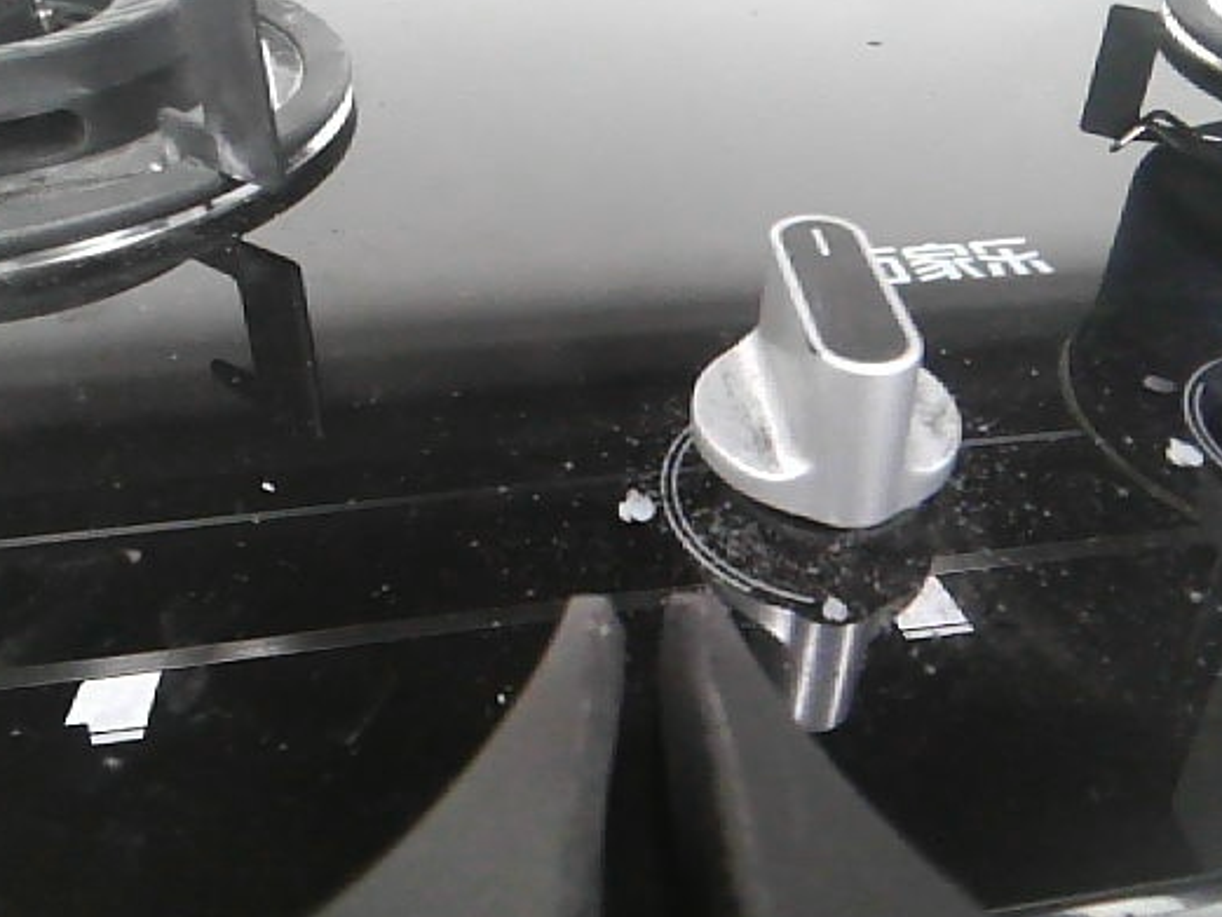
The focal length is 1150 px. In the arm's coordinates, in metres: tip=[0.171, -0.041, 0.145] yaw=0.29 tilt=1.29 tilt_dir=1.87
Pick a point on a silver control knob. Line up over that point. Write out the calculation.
Silver control knob: at (831, 388)
Where the gripper would land: (637, 881)
Gap right in the image ≈ 0.026 m
Gap up in the image ≈ 0.054 m
Image right, in the arm's axes = (cos(yaw), sin(yaw)) = (cos(0.29), sin(0.29)) = (0.958, 0.286)
Image up, in the arm's axes = (-sin(yaw), cos(yaw)) = (-0.286, 0.958)
Move = gap right × image right + gap up × image up = 0.026 × (0.958, 0.286) + 0.054 × (-0.286, 0.958) = (0.009, 0.059) m
New position = tip + move = (0.171, -0.041) + (0.009, 0.059) = (0.180, 0.018) m
Length of the move = √(0.009² + 0.059²) = 0.060 m
Lined up before moving (within 0.02 m)? 0.060 ≥ 0.02, so no
